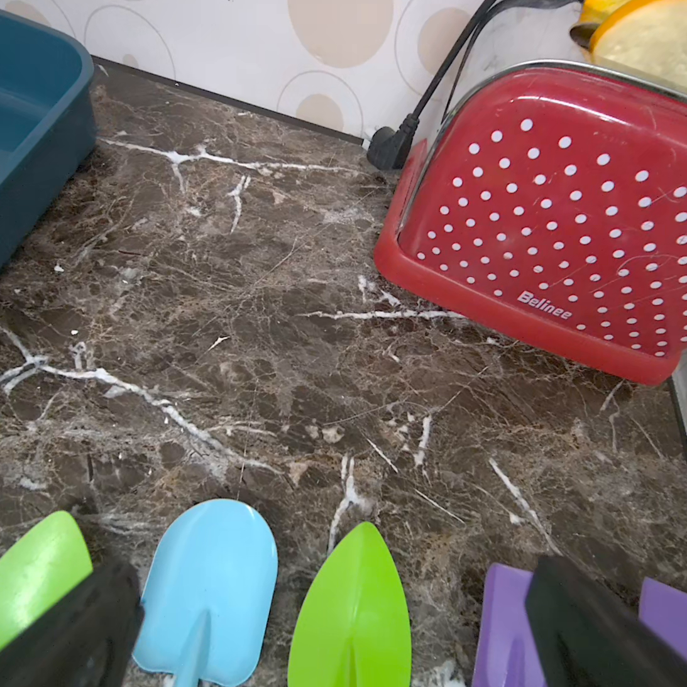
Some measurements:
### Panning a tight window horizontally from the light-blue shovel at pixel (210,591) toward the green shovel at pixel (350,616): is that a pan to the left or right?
right

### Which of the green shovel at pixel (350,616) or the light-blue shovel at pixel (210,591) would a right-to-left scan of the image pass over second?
the light-blue shovel

